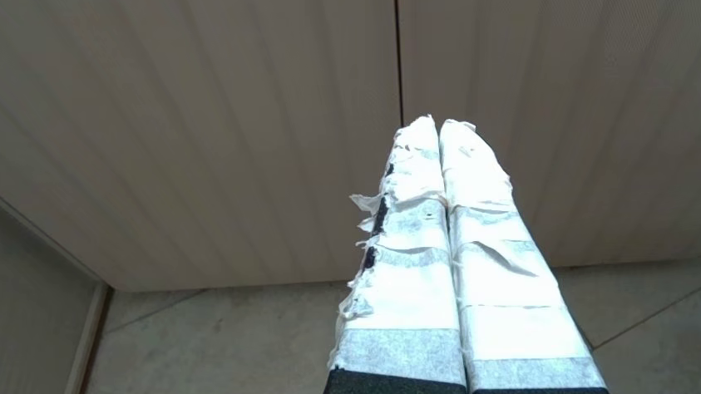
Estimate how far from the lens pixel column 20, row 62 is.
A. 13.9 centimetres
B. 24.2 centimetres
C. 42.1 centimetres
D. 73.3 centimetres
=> C. 42.1 centimetres
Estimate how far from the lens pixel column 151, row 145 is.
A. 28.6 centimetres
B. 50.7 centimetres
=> B. 50.7 centimetres
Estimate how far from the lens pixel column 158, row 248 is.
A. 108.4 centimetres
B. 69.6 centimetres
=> B. 69.6 centimetres
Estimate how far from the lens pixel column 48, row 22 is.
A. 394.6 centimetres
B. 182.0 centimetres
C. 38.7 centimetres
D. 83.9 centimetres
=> C. 38.7 centimetres
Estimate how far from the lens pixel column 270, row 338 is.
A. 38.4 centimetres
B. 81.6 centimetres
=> B. 81.6 centimetres
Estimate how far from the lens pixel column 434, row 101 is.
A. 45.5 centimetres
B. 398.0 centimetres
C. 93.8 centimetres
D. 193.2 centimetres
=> A. 45.5 centimetres
